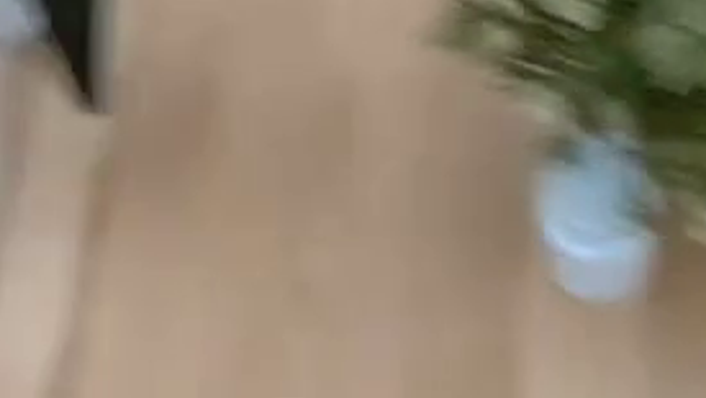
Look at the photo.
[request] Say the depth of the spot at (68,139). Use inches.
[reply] ~16.3 in
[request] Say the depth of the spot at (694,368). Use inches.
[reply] ~11.4 in
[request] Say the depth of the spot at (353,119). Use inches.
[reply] ~14.8 in
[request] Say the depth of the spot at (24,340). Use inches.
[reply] ~14.8 in
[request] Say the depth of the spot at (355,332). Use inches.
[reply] ~13.1 in
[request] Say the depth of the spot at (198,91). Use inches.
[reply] ~16.0 in
